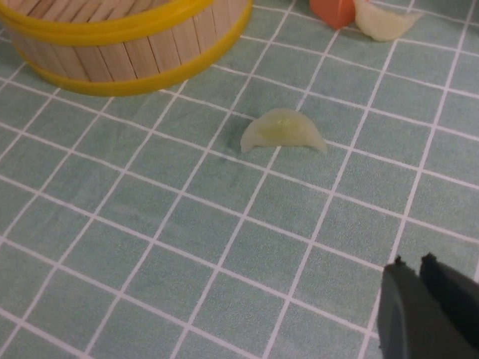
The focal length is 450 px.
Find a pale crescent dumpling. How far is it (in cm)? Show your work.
Location: (282, 128)
Endpoints: (245, 130), (317, 130)
Span in the image = 317 - 245 = 72 px
True span ~ 5.0 cm
Depth = focal length * true span / span in the image = 450 * 5.0 / 72 = 31.2 cm
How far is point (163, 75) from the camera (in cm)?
36.5
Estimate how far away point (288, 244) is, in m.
0.29
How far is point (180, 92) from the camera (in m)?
0.37
